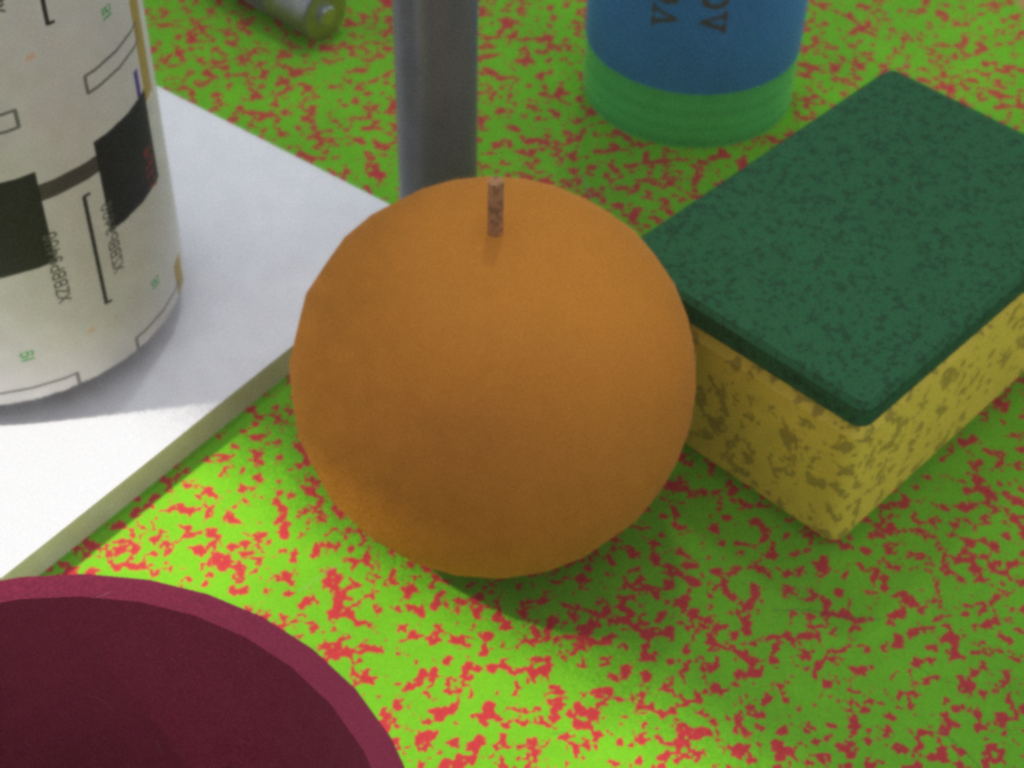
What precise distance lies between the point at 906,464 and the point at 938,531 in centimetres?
1.3

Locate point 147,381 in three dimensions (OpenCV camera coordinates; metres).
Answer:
(-0.070, 0.000, 0.313)

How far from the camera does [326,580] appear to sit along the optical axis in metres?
0.29

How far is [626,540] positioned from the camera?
0.30m

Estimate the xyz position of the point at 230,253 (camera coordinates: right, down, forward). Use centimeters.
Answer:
(-5.9, -2.7, 34.1)

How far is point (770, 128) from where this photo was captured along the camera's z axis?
386mm

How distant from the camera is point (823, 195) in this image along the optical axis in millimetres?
309

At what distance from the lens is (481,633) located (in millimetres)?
281

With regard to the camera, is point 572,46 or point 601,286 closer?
point 601,286

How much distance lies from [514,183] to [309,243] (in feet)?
0.27

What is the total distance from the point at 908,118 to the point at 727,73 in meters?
0.05

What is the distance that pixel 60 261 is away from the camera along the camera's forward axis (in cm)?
28.4

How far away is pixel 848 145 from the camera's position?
0.32 metres

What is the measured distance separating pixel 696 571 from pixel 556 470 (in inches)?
2.07

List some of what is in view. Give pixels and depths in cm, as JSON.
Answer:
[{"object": "sponge", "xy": [853, 297], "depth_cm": 28.9}]

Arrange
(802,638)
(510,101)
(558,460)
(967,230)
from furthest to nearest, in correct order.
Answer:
1. (510,101)
2. (967,230)
3. (802,638)
4. (558,460)

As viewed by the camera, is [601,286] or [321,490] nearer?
[601,286]

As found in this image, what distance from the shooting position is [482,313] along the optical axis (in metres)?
0.25
